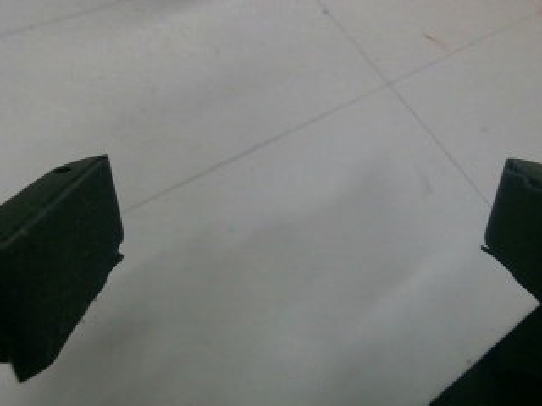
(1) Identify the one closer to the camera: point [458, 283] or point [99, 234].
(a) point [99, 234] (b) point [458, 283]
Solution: a
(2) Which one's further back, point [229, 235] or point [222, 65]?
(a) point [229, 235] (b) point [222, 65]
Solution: b
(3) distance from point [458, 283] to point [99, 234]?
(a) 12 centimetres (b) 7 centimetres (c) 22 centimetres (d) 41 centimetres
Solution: a
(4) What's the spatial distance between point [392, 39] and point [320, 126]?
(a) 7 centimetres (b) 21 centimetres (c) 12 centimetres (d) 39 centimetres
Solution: a
